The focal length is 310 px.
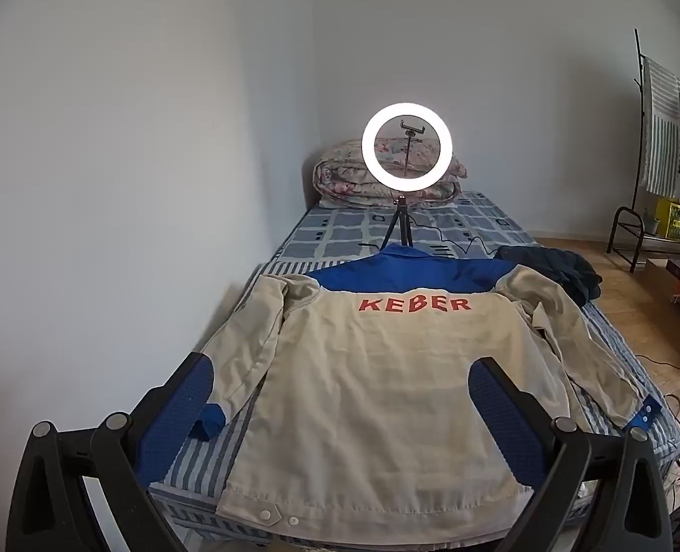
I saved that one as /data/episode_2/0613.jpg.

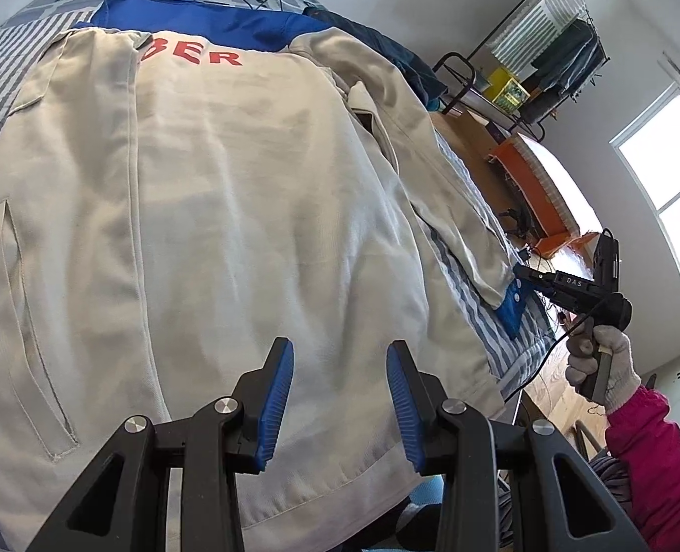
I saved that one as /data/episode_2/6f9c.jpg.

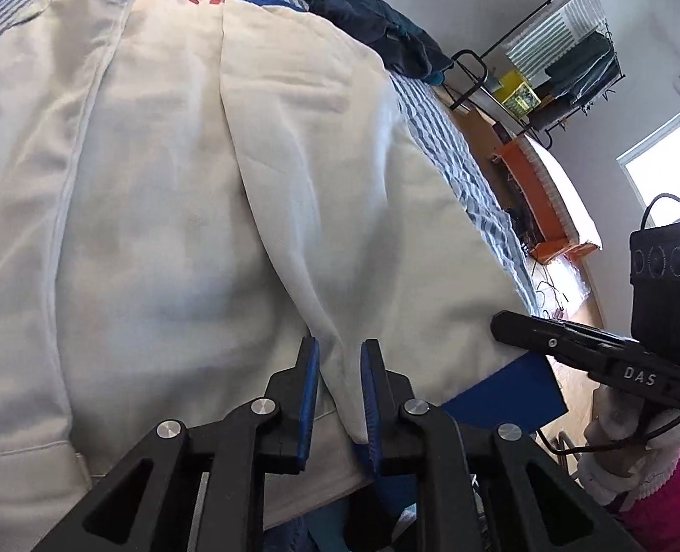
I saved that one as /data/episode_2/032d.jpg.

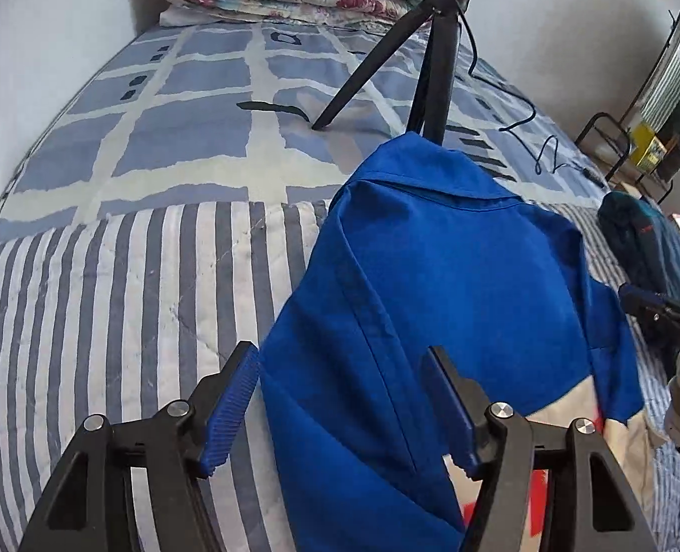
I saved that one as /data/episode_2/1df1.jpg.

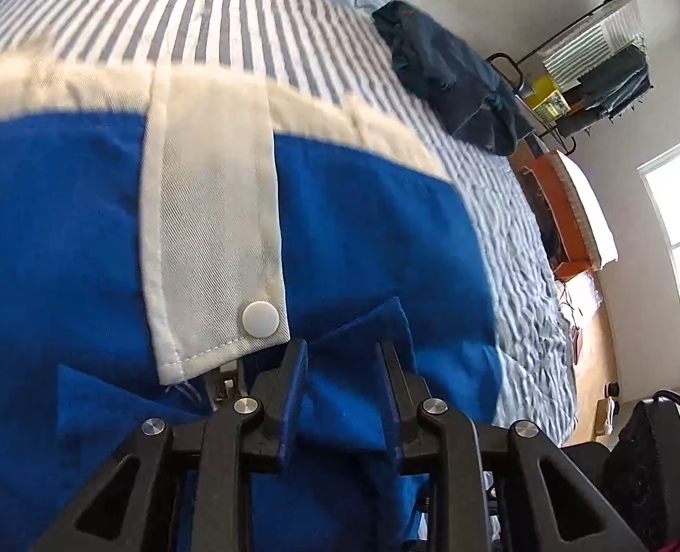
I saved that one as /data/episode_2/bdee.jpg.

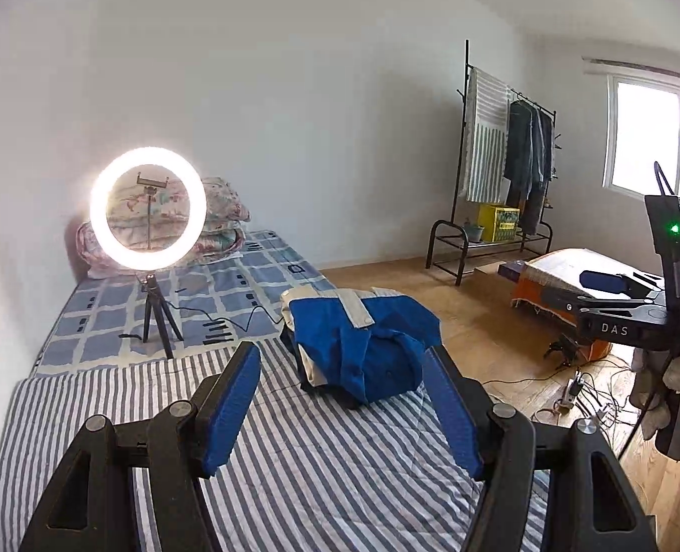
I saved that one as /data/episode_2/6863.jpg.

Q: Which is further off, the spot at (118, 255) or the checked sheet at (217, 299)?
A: checked sheet at (217, 299)
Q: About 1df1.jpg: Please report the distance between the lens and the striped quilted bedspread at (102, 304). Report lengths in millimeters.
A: 132
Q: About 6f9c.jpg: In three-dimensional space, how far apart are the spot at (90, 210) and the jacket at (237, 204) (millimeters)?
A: 118
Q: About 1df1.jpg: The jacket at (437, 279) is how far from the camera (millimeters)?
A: 157
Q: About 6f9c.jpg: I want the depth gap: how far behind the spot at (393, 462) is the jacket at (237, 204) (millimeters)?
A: 38
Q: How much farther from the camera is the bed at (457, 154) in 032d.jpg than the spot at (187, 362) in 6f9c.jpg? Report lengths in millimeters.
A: 265
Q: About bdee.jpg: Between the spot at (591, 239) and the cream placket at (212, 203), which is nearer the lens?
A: cream placket at (212, 203)
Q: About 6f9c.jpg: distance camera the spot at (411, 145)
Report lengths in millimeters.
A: 418
